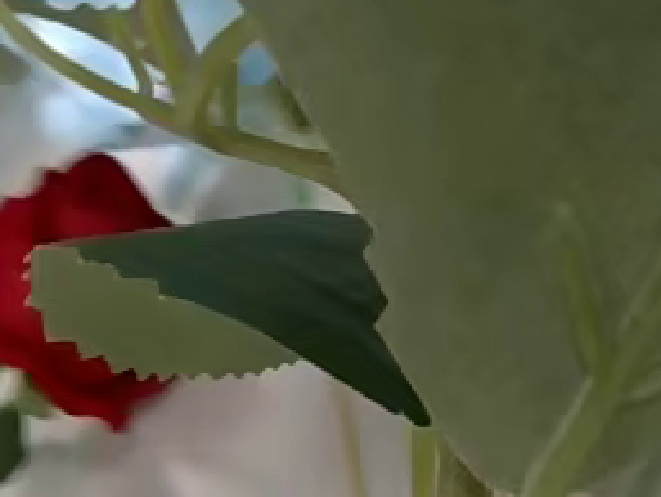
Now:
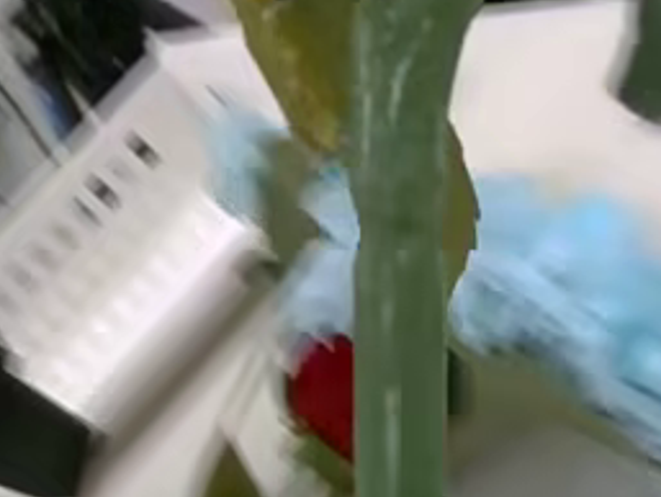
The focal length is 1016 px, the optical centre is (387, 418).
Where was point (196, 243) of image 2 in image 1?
out of view
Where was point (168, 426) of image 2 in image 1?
out of view
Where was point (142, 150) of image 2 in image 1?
out of view
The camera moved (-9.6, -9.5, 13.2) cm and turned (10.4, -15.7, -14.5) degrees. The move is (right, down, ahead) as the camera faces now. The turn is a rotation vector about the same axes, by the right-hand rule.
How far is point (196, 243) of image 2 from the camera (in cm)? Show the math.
In image 1: out of view, so can't triangulate
Estimated depth ≈ 83.4 cm
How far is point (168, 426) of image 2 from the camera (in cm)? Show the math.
In image 1: out of view, so can't triangulate
Estimated depth ≈ 66.5 cm
